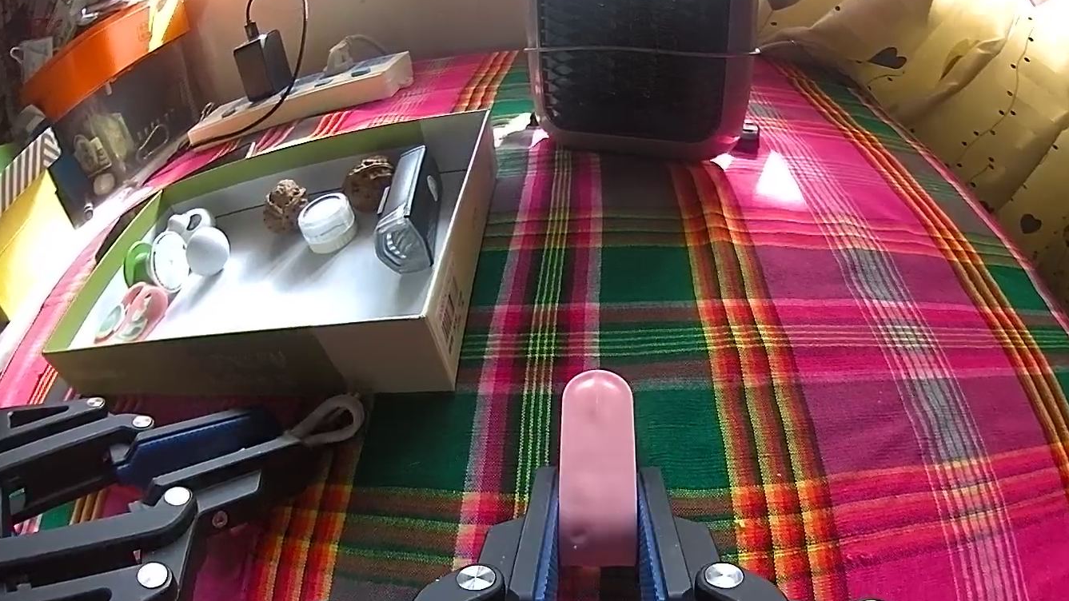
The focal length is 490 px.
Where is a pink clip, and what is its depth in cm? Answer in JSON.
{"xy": [597, 463], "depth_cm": 11.0}
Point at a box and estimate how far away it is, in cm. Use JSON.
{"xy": [404, 357], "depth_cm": 14.0}
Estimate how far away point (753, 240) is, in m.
0.203
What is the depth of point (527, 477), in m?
0.136
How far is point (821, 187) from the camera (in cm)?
23.7
